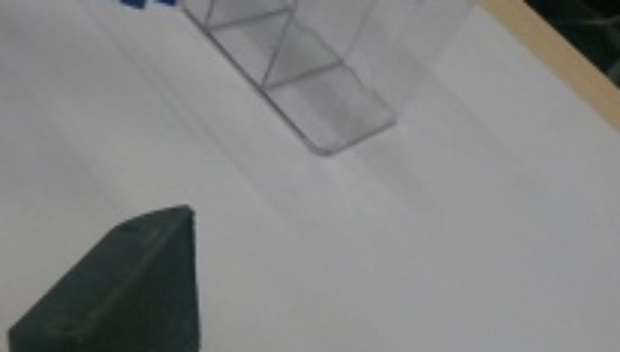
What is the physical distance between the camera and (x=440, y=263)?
0.271 m

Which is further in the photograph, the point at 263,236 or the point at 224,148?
the point at 224,148

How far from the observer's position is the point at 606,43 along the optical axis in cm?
174.6

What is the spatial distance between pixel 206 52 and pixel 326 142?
72 millimetres

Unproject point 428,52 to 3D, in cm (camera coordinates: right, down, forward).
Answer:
(5.0, -5.2, 27.4)

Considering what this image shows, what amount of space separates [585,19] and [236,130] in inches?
67.67

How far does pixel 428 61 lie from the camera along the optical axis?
0.283 metres

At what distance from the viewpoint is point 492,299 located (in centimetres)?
26.8

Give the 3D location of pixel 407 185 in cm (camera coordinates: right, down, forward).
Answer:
(4.5, 0.4, 29.4)

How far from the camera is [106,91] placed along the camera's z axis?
0.872ft

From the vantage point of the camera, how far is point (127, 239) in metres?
0.085

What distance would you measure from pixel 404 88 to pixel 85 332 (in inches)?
9.29

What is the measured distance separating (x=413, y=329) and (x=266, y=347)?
0.196ft

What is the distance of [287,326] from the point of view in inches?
8.91

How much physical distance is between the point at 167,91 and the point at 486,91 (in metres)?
0.183

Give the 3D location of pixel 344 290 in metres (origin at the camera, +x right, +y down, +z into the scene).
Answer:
(0.013, 0.043, 0.245)

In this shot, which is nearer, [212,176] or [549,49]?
[212,176]

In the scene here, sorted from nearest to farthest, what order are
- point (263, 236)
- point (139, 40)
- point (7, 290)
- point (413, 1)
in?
point (7, 290) → point (413, 1) → point (263, 236) → point (139, 40)

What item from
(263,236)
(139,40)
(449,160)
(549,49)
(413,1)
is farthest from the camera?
(549,49)

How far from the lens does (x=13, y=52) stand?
261 millimetres

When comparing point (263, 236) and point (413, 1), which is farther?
point (263, 236)

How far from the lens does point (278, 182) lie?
0.268 metres

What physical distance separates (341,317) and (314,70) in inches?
3.85
